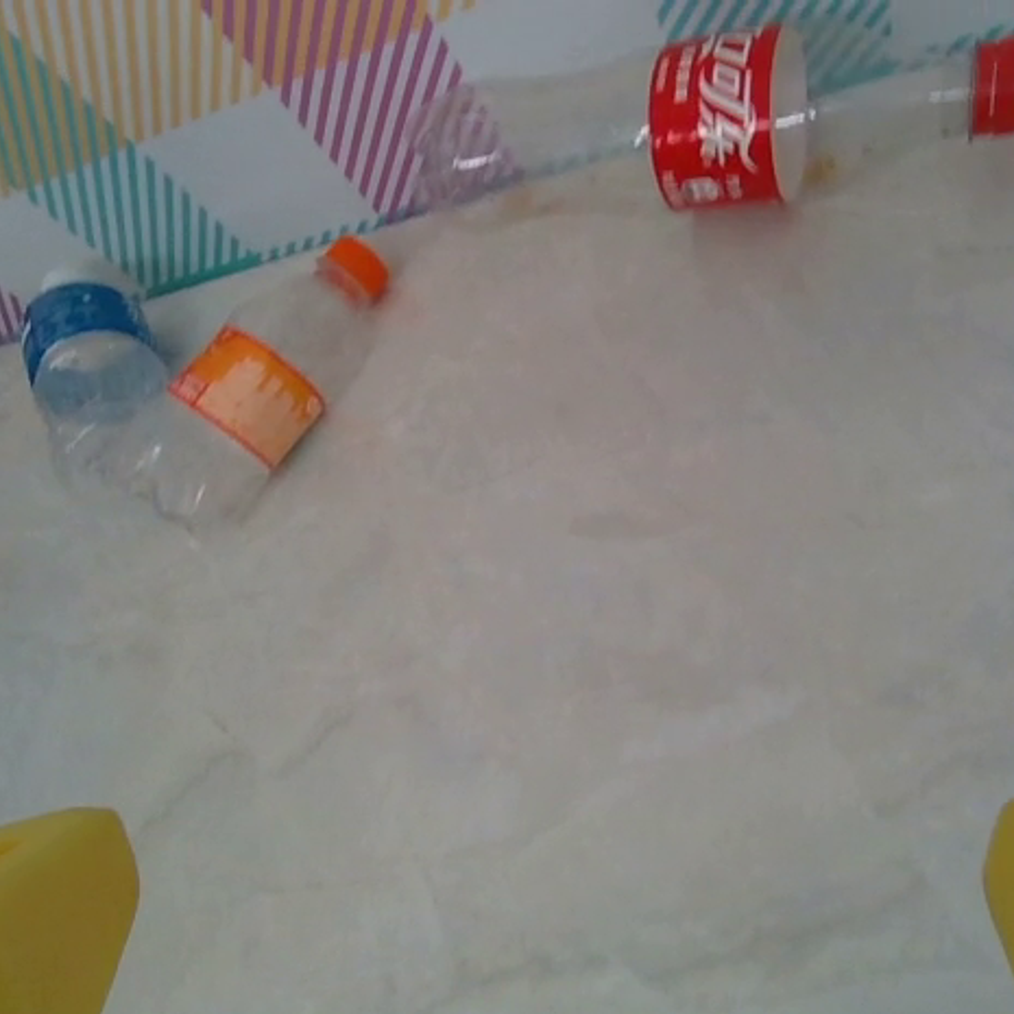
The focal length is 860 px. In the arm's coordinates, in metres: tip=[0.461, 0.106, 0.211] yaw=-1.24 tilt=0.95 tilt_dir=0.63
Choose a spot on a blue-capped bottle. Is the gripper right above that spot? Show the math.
Blue-capped bottle: at (90, 354)
Spot straight below the gripper: (806, 892)
Gap right in the picture: about -0.303 m
Gap up in the picture: about 0.248 m
Picture right, in the arm's axes = (cos(yaw), sin(yaw)) = (cos(-1.24), sin(-1.24)) = (0.325, -0.946)
Picture up, in the arm's axes = (-sin(yaw), cos(yaw)) = (0.946, 0.325)
Move = gap right * picture right + gap up * picture up = -0.303 * (0.325, -0.946) + 0.248 * (0.946, 0.325) = (0.136, 0.367) m
Target = tip + move = (0.461, 0.106) + (0.136, 0.367) = (0.597, 0.473) m
Length of the move = sqrt(0.136^2 + 0.367^2) = 0.391 m
Lined up (within 0.02 m)? 0.391 >= 0.02, so no
